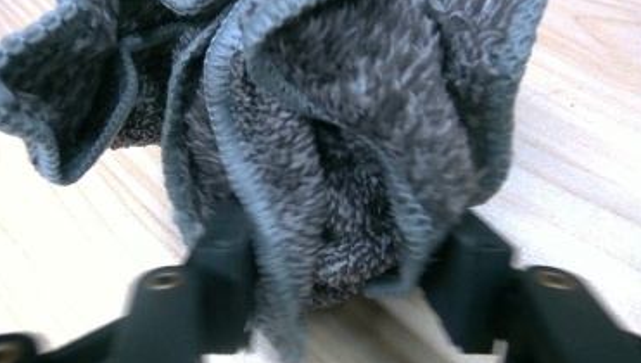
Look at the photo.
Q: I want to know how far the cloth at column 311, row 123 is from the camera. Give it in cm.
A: 7.1 cm.
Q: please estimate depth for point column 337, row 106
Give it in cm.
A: 6.4 cm.
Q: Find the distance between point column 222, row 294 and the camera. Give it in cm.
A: 7.0 cm.
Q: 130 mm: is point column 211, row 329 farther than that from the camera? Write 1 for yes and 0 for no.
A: 0
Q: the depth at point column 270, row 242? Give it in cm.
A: 7.6 cm.
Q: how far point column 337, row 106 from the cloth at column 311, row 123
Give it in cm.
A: 0.9 cm.
